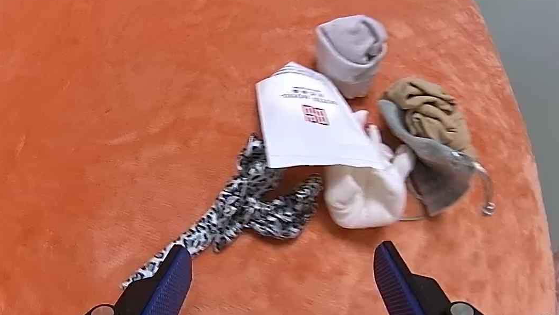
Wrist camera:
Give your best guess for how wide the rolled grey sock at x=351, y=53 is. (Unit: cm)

about 5.5cm

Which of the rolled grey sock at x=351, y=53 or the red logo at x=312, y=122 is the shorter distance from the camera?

the red logo

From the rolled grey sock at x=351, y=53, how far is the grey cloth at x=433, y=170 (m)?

about 0.110m

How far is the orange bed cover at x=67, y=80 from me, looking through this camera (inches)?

about 7.8in

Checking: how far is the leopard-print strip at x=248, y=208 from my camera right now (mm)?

about 184mm

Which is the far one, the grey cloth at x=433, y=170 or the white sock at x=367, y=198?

the grey cloth

